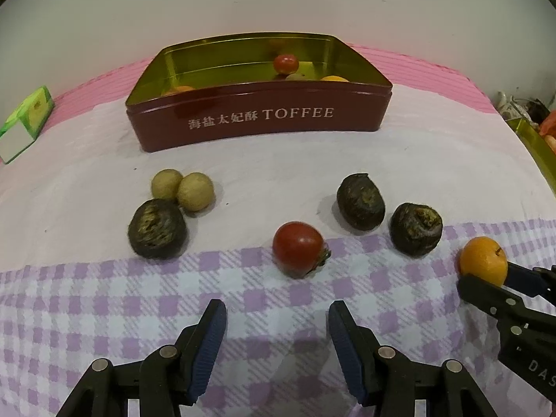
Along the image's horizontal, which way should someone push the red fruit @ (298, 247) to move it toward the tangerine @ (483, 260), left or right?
right
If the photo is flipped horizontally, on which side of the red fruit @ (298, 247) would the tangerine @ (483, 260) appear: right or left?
left
